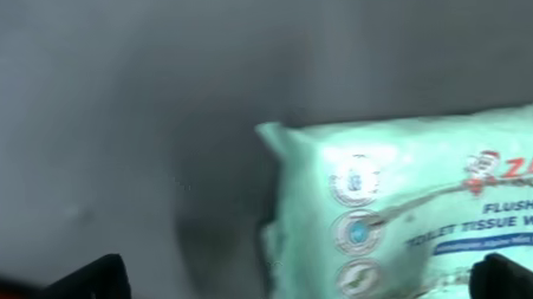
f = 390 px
Question: Give the horizontal offset in the image from the fingertips to the pale tissue pack located at (x=414, y=195). Roughly is fine.
Answer: 31 mm to the right

Question: Which direction, up or down in its own view, must the hand go to point right at the pale tissue pack located at (x=414, y=195)?
Answer: up

Question: How far is the pale tissue pack located at (x=414, y=195) in front of your fingers, counting only the gripper's forward direction? Roughly is fine.
Answer: 19 mm

